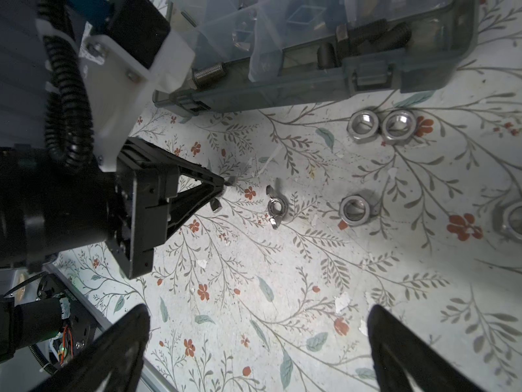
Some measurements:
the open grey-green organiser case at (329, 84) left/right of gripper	Right
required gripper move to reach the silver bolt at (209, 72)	Left by 58 millimetres, up by 87 millimetres, forward by 247 millimetres
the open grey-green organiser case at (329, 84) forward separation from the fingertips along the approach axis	127 millimetres
